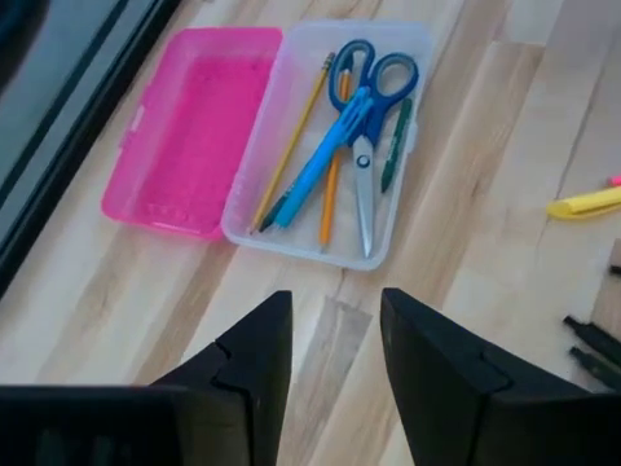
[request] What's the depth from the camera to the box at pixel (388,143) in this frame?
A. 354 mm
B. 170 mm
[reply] A
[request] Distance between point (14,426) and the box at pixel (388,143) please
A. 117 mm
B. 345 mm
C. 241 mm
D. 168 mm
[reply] B
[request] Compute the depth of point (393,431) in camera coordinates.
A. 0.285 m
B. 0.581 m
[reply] A
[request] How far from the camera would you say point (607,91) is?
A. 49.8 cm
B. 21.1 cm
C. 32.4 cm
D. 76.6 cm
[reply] C
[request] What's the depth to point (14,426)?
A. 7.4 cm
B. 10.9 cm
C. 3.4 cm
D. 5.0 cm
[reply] C
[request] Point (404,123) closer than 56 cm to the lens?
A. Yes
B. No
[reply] A
